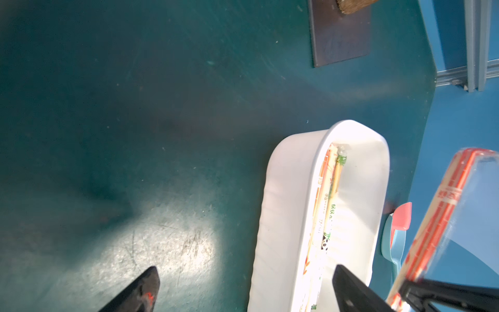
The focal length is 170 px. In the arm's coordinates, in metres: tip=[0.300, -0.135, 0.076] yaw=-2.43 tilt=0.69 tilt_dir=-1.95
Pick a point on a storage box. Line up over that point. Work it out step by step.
Storage box: at (283, 202)
Spot straight below the gripper: (202, 217)
Error right in the image ≈ 0.057 m
Error up in the image ≈ 0.011 m
Image right, in the arm's axes = (cos(yaw), sin(yaw)) = (cos(-2.43), sin(-2.43)) = (-0.757, -0.653)
Image up, in the arm's axes = (-sin(yaw), cos(yaw)) = (0.653, -0.757)
Move = error right × image right + error up × image up = 0.057 × (-0.757, -0.653) + 0.011 × (0.653, -0.757) = (-0.036, -0.046) m
New position = tip + move = (0.300, -0.135) + (-0.036, -0.046) = (0.264, -0.181) m
Distance to move = √((-0.036)² + (-0.046)²) = 0.058 m
Lined up to begin with (within 0.02 m)? 0.058 ≥ 0.02, so no
